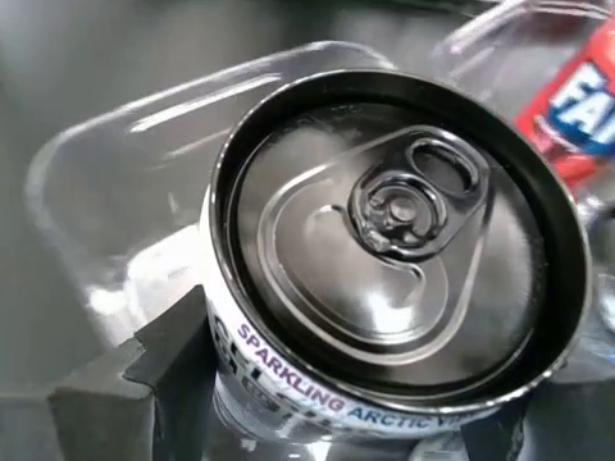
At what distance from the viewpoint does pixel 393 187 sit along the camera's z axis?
0.070m

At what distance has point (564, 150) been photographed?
265 millimetres

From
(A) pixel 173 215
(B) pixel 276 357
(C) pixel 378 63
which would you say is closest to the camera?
(B) pixel 276 357

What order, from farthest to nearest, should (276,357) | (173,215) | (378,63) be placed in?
(378,63) > (173,215) > (276,357)

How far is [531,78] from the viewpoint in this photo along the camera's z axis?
39.2cm

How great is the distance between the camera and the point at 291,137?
2.91 inches

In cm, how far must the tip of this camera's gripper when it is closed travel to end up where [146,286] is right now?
16.2

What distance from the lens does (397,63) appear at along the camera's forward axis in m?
0.368

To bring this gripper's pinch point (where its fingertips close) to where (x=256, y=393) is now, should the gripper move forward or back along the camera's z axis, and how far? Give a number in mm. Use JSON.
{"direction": "back", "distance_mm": 37}

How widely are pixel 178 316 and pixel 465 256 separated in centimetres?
5.4

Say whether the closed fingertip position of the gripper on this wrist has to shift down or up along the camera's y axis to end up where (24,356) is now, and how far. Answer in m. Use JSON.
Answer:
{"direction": "down", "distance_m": 0.048}

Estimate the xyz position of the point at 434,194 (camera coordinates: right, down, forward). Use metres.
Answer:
(0.021, -0.006, 0.071)

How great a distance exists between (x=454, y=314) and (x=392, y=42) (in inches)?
14.43

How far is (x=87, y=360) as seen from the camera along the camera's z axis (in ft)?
0.704

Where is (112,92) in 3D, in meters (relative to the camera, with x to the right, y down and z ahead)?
(-0.144, -0.101, 0.295)

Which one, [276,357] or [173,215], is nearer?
[276,357]

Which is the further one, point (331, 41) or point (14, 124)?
point (331, 41)

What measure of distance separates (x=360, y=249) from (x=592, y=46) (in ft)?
0.819

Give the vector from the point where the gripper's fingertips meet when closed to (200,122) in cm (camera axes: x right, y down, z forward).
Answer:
(-5.3, -7.0, 8.3)

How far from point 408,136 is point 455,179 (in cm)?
1.1

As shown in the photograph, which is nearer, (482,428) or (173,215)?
(482,428)

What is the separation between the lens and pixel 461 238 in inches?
2.75

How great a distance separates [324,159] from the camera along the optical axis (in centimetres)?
7.3

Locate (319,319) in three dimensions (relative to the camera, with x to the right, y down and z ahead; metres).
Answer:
(0.002, 0.013, 0.061)

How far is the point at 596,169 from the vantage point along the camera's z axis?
0.277 meters

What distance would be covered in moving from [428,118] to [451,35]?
37.5 centimetres

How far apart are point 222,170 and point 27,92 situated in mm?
299
